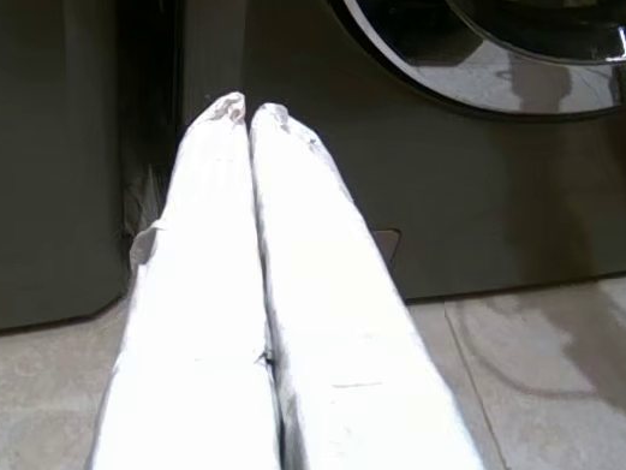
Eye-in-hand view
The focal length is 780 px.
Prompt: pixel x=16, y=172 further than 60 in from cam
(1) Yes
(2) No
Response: (2) No

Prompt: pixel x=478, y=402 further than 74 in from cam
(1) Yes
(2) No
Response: (2) No

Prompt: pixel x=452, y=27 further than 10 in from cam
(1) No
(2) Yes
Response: (2) Yes

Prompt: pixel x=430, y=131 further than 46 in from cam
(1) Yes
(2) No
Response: (2) No

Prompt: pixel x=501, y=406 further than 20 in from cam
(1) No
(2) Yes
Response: (2) Yes

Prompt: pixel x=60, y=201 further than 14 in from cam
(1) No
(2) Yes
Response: (2) Yes

